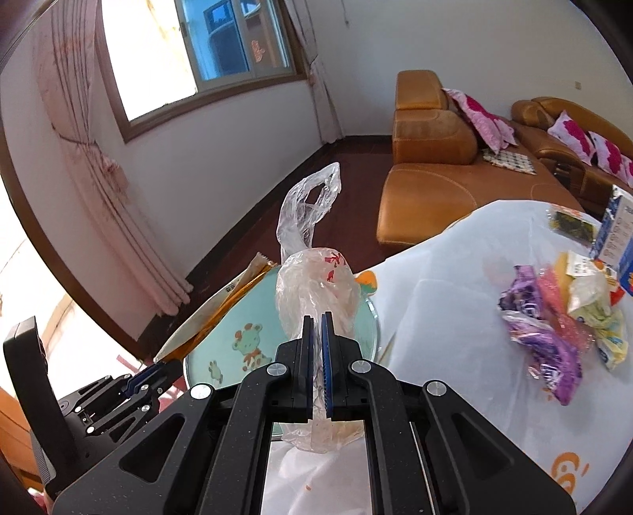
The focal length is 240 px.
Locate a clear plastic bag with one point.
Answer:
(316, 288)

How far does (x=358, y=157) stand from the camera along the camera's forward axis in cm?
225.2

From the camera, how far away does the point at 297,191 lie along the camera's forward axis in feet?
0.63

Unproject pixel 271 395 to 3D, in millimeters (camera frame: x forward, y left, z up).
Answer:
(70, 14, -44)

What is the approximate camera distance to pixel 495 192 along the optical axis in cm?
73.6

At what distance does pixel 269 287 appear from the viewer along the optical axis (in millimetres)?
335

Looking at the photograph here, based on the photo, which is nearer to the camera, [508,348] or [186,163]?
[508,348]

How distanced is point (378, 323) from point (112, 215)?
0.93 m

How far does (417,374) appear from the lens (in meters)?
0.17

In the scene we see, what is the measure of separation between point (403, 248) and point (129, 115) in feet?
4.37

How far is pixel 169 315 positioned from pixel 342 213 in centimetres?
116.3

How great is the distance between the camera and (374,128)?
2275 millimetres

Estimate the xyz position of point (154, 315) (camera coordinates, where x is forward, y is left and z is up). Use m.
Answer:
(0.975, 0.767, -0.268)

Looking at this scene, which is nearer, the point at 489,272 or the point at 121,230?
the point at 489,272

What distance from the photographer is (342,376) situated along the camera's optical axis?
78mm

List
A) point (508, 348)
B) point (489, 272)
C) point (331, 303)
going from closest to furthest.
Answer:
1. point (331, 303)
2. point (508, 348)
3. point (489, 272)

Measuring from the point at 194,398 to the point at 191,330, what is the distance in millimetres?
146

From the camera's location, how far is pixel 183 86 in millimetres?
953
